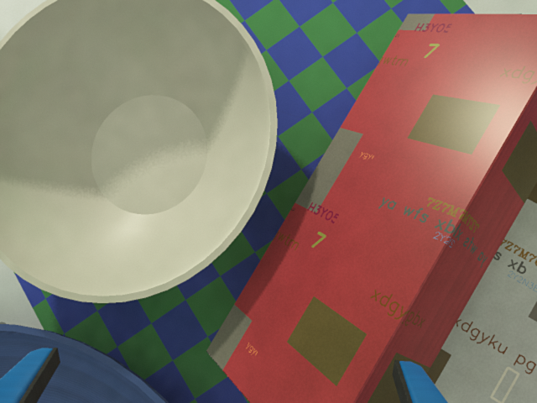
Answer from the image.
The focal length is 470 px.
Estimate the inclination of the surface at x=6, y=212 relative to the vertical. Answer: About 34°.
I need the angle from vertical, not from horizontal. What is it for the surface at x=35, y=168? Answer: About 50°.
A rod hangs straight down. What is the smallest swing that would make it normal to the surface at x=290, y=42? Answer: About 0°.
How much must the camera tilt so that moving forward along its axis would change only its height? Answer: About 12°.
